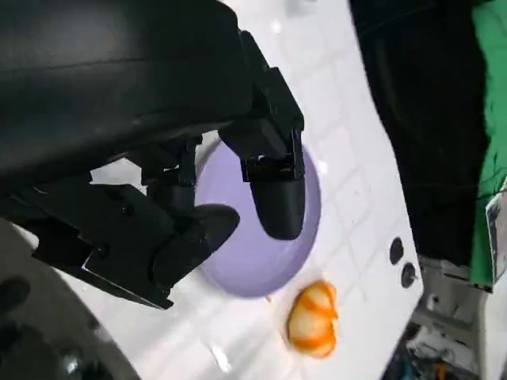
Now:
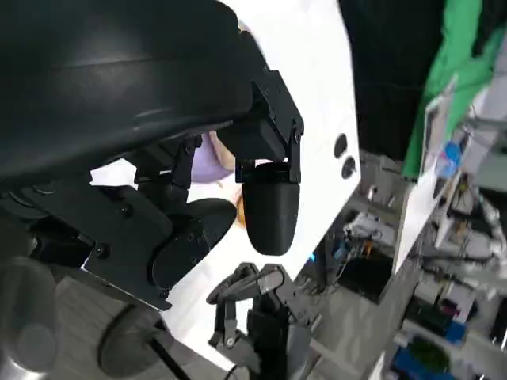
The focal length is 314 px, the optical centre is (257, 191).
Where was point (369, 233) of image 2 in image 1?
[438, 353]
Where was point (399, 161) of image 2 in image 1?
[464, 265]
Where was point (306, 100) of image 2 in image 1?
[356, 203]
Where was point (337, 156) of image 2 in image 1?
[393, 262]
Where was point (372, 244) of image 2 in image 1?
[445, 367]
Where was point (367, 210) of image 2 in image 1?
[431, 324]
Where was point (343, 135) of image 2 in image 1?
[398, 239]
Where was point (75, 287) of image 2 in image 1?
out of view
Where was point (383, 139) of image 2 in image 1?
[441, 242]
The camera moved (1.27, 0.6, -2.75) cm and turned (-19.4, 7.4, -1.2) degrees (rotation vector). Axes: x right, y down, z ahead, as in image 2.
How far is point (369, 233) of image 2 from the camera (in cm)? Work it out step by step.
In image 1: (438, 353)
Lens distortion: small
Corrected for the turn = (438, 353) rotated by (19.4, -7.4, 1.2) degrees = (371, 232)
Shift in x = 371 − 369 = 2 px, too small to triangulate
Depth ≈ 261.4 cm
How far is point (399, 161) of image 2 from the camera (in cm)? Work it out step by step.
In image 1: (464, 265)
Lens distortion: small
Corrected for the turn = (464, 265) rotated by (19.4, -7.4, 1.2) degrees = (406, 159)
Shift in x = 406 − 399 = 7 px, too small to triangulate
Depth ≈ 103.6 cm
